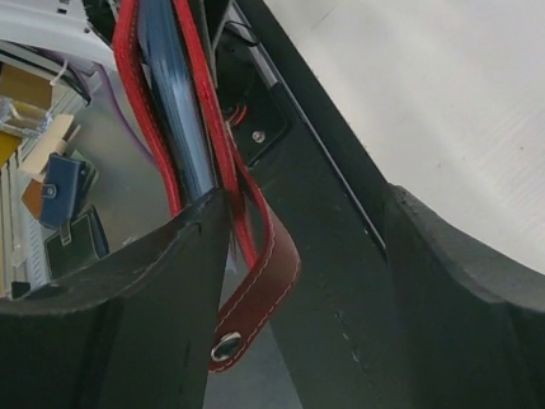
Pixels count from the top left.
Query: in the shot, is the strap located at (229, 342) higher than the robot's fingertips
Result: No.
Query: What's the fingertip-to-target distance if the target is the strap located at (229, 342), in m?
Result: My estimate: 0.046 metres.
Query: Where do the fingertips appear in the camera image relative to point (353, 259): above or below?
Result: The fingertips appear above point (353, 259) in the camera image.
